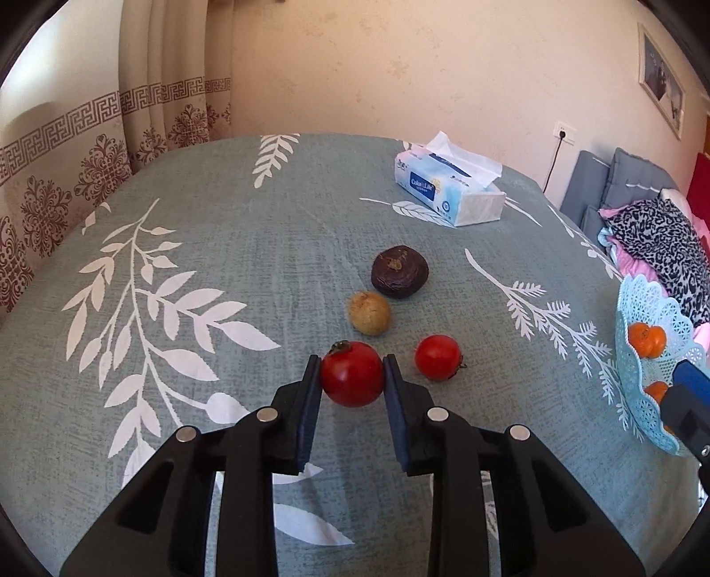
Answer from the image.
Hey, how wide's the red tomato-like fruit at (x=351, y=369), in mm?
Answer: 27 millimeters
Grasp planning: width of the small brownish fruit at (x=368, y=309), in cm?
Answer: 2.6 centimeters
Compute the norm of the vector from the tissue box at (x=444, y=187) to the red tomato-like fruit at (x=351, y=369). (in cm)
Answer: 24.0 centimeters
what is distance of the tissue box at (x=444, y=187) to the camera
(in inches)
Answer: 10.6 inches
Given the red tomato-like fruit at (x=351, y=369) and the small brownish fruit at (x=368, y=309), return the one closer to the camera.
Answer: The red tomato-like fruit
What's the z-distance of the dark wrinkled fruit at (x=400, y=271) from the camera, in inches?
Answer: 7.6 inches
